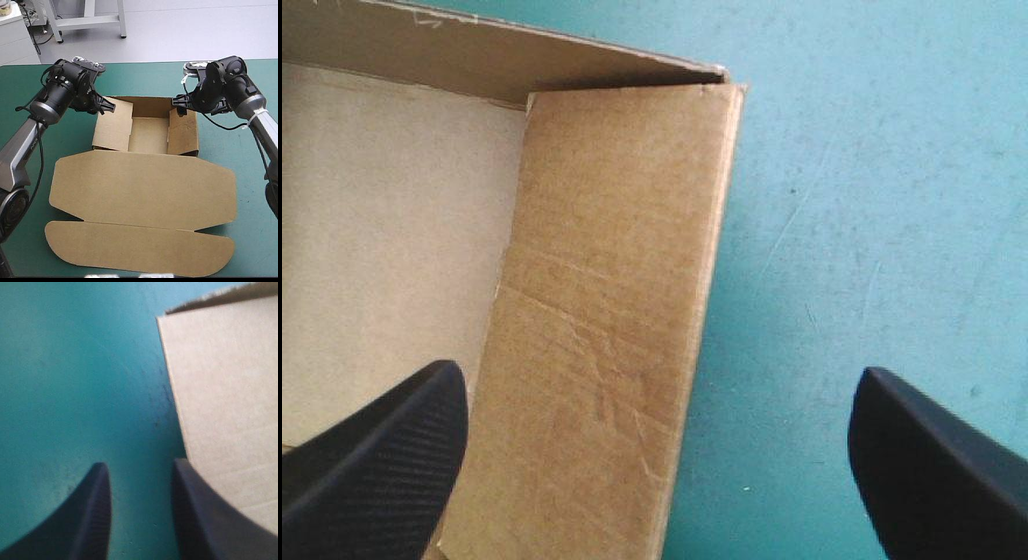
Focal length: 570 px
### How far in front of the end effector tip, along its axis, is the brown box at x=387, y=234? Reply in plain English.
15.3 centimetres forward.

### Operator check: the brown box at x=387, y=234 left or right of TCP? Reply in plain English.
Easy: left.

